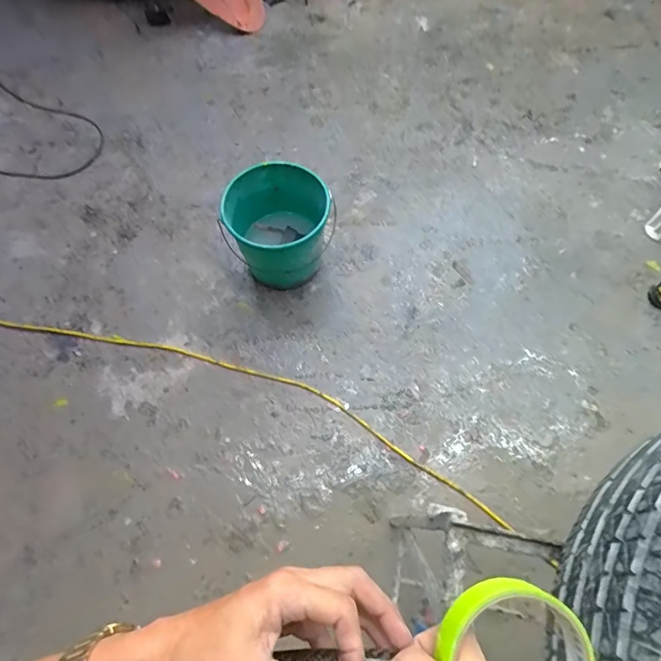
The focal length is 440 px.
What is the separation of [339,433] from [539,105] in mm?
1545

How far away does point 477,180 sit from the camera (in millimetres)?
1575

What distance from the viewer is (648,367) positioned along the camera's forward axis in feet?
4.072

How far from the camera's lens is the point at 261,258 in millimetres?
1222

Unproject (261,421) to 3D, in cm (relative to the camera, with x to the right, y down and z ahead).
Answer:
(-18.9, 25.1, 120.4)

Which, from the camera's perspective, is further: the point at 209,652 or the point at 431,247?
the point at 431,247

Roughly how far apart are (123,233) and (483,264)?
4.062 ft

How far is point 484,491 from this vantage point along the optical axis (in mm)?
1119

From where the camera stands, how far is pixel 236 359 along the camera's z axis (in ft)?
4.284

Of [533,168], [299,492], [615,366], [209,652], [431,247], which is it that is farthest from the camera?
[533,168]

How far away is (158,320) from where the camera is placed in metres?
1.369

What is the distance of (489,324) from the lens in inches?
52.11

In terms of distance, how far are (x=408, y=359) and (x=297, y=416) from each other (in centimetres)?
35.9

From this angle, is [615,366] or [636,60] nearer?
[615,366]

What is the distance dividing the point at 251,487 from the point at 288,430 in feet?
0.571

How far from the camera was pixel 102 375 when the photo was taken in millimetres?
1270

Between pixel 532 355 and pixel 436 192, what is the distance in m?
0.667

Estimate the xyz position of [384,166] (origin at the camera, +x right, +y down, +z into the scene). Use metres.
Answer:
(0.201, -0.608, 1.620)

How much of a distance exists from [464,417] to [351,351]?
0.365 meters

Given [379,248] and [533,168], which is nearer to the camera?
[379,248]

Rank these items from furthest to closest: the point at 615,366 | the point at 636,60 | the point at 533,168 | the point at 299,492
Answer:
the point at 636,60 → the point at 533,168 → the point at 615,366 → the point at 299,492

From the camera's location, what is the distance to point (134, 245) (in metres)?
1.529

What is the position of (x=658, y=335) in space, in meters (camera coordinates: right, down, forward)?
(0.971, 0.014, 1.295)
